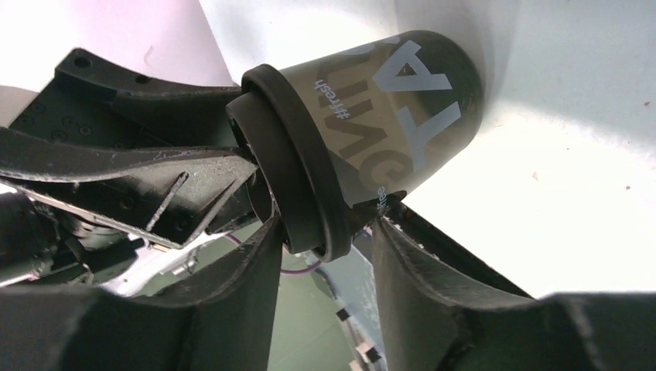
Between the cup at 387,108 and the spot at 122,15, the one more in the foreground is the cup at 387,108.
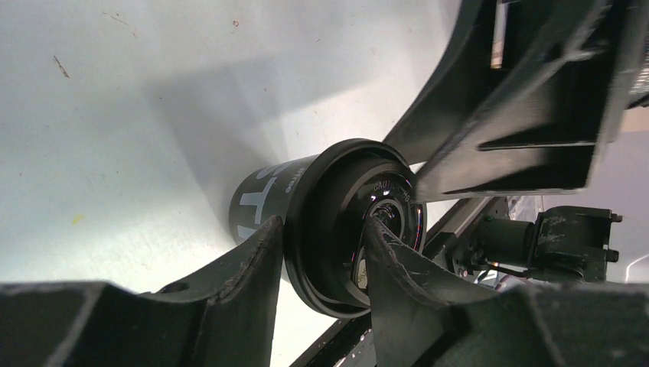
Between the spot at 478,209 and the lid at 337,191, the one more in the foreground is the lid at 337,191.
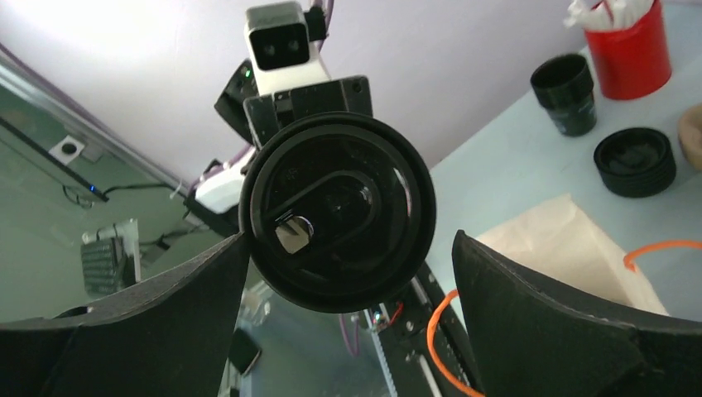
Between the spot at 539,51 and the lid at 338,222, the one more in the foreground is the lid at 338,222.
